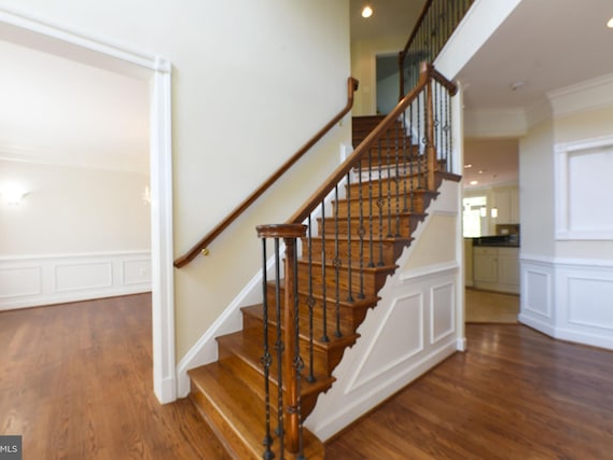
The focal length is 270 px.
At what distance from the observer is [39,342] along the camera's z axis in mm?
2819

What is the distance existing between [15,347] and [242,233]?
9.21 feet

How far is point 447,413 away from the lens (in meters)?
1.82

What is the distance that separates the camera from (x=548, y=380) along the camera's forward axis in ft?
7.40

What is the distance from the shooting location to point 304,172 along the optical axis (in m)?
2.70

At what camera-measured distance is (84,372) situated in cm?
220

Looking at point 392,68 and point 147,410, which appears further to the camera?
point 392,68

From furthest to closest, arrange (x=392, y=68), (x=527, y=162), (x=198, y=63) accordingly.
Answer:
(x=392, y=68)
(x=527, y=162)
(x=198, y=63)

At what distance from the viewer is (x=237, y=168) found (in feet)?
7.23

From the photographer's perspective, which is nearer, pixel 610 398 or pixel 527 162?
pixel 610 398

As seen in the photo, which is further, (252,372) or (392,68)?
(392,68)

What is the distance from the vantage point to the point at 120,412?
172cm

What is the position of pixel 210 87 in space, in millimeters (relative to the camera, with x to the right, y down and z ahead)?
(-748, -1099, 2075)

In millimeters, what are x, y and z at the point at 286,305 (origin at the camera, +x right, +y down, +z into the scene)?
(-97, 340, 1228)

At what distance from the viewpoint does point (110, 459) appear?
53.5 inches

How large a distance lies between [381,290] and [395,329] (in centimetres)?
38

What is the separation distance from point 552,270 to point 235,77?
3.94m

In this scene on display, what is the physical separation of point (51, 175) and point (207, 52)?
4.21 meters

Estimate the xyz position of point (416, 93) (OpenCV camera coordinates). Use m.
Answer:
(0.87, -1.10, 2.24)

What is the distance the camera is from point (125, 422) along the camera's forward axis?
1.62 meters

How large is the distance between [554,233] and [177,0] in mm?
4305

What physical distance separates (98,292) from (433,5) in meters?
6.79

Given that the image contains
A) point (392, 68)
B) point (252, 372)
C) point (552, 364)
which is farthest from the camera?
point (392, 68)
